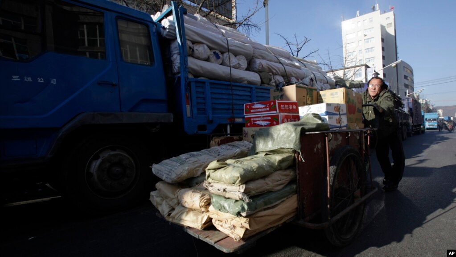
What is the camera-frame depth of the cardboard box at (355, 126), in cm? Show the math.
Edge pixels: (347, 125), (364, 126)
Physical span across the view ≈ 27.0 cm
Span in the image = √((364 − 347)² + (126 − 125)²) = 17 px
Focal length ≈ 250 px
Depth = focal length × physical span ÷ span in the image = 250 × 27.0 ÷ 17 = 397.1 cm
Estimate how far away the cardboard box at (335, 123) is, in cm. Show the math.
Edge pixels: (323, 121), (347, 121)
Physical span across the view ≈ 33.4 cm
Span in the image = 347 − 323 = 24 px
Depth = focal length × physical span ÷ span in the image = 250 × 33.4 ÷ 24 = 347.9 cm
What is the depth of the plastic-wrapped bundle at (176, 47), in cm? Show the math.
Edge pixels: (170, 47), (193, 47)
Physical span across the view ≈ 37.5 cm
Span in the image = 193 − 170 = 23 px
Depth = focal length × physical span ÷ span in the image = 250 × 37.5 ÷ 23 = 407.6 cm
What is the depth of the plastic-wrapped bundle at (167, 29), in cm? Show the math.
Edge pixels: (168, 17), (168, 38)
Physical span across the view ≈ 33.9 cm
Span in the image = 38 − 17 = 21 px
Depth = focal length × physical span ÷ span in the image = 250 × 33.9 ÷ 21 = 403.6 cm
